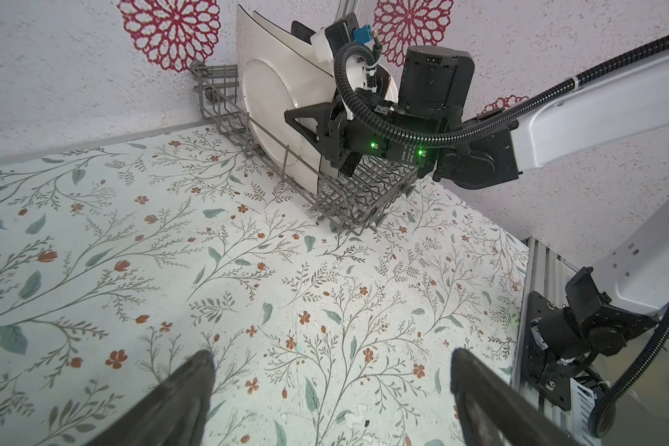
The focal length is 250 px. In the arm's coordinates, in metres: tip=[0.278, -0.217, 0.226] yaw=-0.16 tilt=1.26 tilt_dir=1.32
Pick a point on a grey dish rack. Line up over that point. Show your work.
Grey dish rack: at (365, 202)
Spot straight below the gripper: (269, 441)
Gap right in the image ~ 0.133 m
Gap up in the image ~ 0.366 m
Image right, in the arm's axes = (cos(yaw), sin(yaw)) = (cos(-0.16), sin(-0.16)) = (0.987, -0.159)
Image up, in the arm's axes = (-sin(yaw), cos(yaw)) = (0.159, 0.987)
Move = gap right * image right + gap up * image up = 0.133 * (0.987, -0.159) + 0.366 * (0.159, 0.987) = (0.189, 0.340) m
Goal = tip + move = (0.278, -0.217) + (0.189, 0.340) = (0.467, 0.123) m
Distance to move = sqrt(0.189**2 + 0.340**2) = 0.389 m
Lined up to begin with (within 0.02 m)? 0.389 >= 0.02, so no
